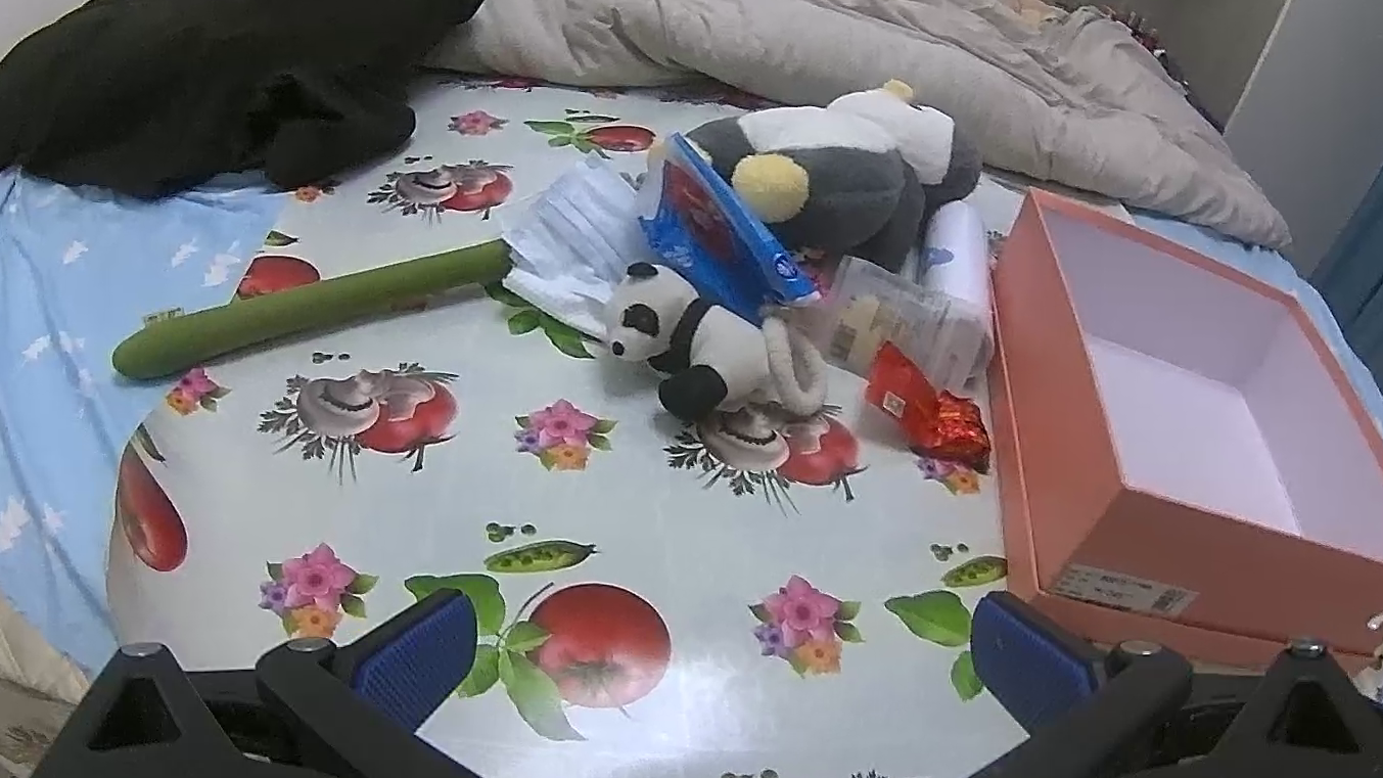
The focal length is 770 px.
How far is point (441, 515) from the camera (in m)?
0.396
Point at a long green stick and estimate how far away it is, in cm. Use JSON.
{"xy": [168, 348], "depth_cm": 40.2}
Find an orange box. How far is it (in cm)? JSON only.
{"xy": [1258, 542], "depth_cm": 34.1}
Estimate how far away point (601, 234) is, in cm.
53.4
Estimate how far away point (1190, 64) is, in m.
1.833
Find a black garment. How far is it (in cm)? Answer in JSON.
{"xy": [185, 76], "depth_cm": 50.7}
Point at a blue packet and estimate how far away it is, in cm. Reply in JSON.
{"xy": [702, 232], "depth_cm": 50.5}
